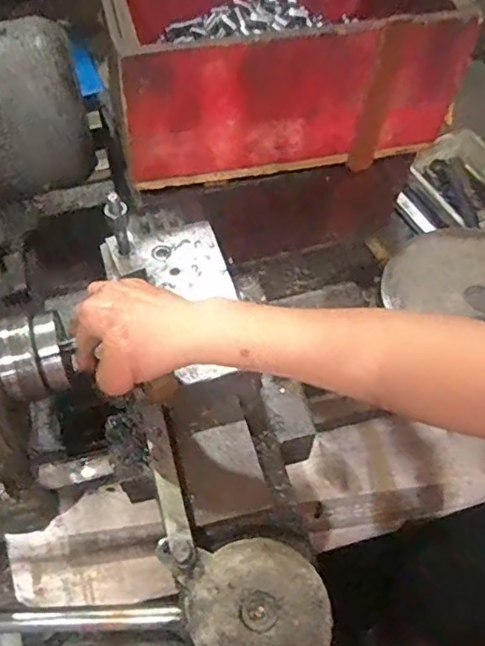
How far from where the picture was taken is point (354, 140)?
0.66 m

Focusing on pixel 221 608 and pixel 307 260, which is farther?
pixel 307 260

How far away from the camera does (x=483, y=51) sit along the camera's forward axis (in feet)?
8.11

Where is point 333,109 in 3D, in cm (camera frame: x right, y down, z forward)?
(9.3, -22.2, 61.9)

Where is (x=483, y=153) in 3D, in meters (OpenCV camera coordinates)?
(0.350, -0.247, 0.890)

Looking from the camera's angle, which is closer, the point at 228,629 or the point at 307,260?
the point at 228,629

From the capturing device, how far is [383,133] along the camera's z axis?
658 millimetres

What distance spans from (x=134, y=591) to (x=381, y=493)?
281 mm

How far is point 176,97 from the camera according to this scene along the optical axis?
0.56 m

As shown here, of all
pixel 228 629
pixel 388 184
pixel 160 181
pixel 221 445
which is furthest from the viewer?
pixel 388 184

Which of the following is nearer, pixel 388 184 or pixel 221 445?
pixel 221 445

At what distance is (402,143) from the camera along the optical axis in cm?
67.6

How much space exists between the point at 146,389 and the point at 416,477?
0.33 m

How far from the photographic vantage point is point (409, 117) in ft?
2.15

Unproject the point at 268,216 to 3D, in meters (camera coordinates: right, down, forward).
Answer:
(0.031, -0.142, 0.779)

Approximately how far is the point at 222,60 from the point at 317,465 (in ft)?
1.35

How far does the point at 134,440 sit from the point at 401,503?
0.31 meters

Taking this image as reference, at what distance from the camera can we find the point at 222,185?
25.91 inches

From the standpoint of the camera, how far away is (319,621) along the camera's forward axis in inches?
15.72

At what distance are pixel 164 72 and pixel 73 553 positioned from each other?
483 millimetres

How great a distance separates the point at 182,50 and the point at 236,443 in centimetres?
35.7

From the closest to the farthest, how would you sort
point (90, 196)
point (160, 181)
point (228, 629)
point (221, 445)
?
point (228, 629) → point (221, 445) → point (160, 181) → point (90, 196)

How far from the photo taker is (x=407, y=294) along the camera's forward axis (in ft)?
1.99
